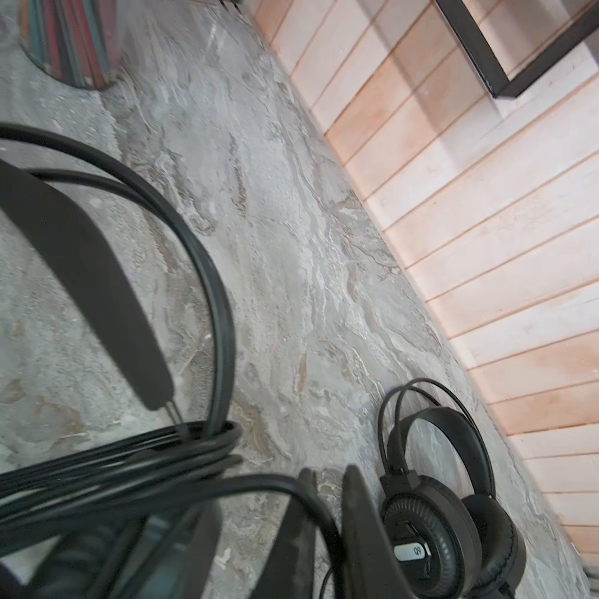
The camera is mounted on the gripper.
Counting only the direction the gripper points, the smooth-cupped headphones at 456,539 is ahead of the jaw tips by 0.118 m.
